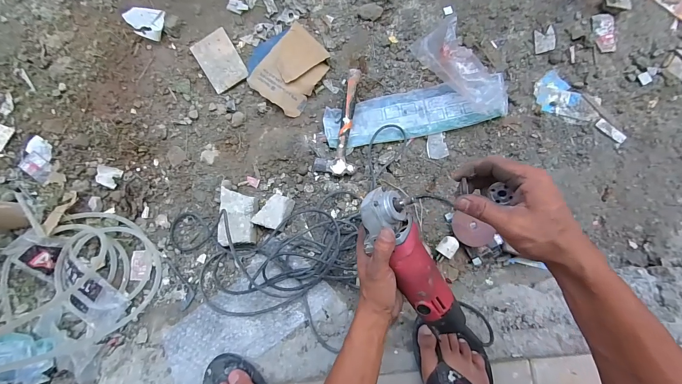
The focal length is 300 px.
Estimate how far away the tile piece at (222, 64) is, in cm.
75.2
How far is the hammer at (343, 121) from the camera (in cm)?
69.7
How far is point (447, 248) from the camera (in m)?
0.622
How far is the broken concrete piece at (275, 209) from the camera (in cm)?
66.9
